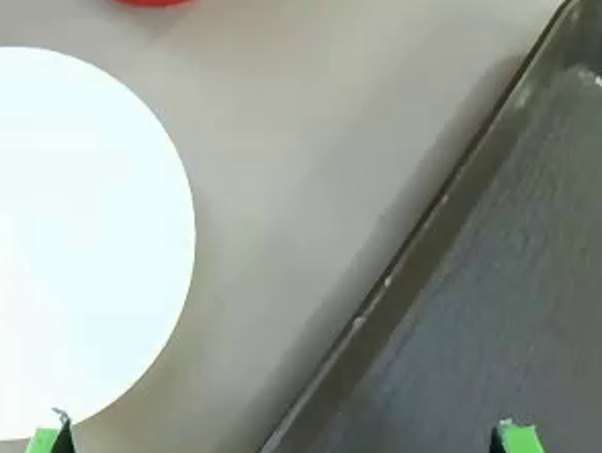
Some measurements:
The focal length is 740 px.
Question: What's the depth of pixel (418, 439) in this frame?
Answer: 25.2 cm

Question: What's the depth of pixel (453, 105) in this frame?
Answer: 27.9 cm

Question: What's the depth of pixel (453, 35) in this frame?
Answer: 28.4 cm

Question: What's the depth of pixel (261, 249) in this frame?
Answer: 25.7 cm

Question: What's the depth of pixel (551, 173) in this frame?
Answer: 27.9 cm

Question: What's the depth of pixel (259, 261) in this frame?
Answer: 25.6 cm

